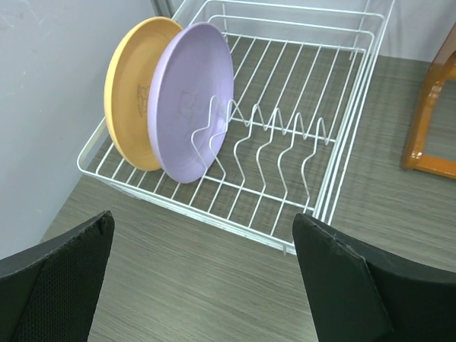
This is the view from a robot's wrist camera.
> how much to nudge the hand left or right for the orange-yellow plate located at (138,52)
3.4 in left.
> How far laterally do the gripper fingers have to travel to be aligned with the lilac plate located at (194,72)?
0.7 in left.
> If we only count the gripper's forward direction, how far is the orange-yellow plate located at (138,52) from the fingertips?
11.1 in.
